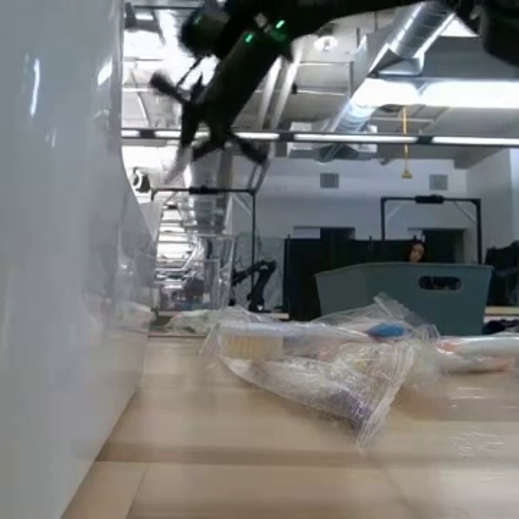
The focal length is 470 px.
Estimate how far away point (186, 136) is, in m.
0.61
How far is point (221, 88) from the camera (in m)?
0.59
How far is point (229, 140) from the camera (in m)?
0.63
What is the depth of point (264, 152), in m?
0.62
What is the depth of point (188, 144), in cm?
61.2
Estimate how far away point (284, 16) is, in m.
0.57
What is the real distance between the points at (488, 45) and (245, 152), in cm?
28.6
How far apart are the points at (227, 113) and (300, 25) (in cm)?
14.0
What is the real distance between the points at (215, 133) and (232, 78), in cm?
7.2
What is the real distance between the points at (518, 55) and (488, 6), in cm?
6.1
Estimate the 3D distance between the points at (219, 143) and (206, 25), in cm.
15.3
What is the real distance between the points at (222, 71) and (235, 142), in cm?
9.3
